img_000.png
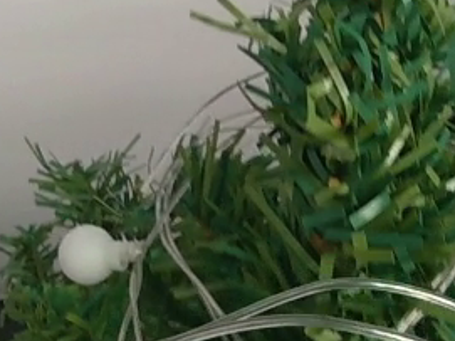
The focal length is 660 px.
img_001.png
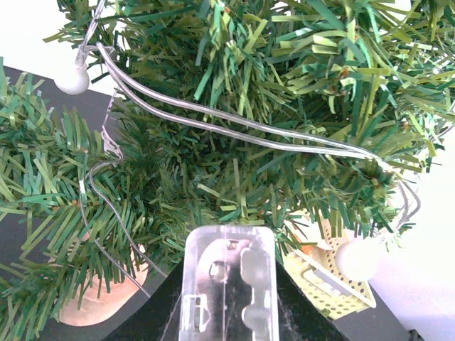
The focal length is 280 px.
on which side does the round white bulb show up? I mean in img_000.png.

left

